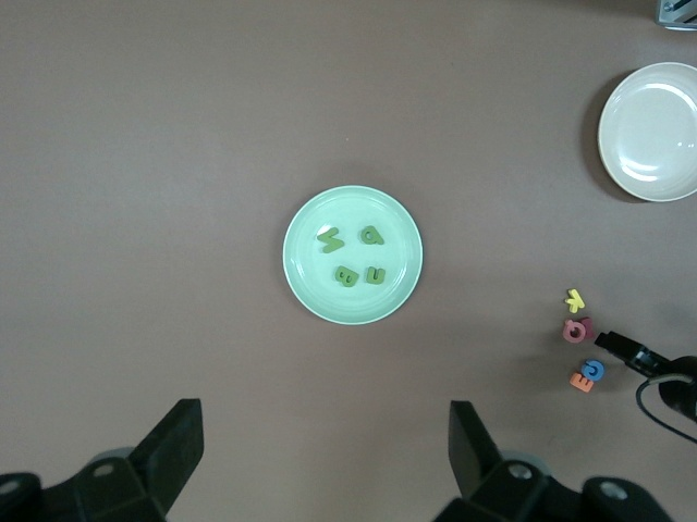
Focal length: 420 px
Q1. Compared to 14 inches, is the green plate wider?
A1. no

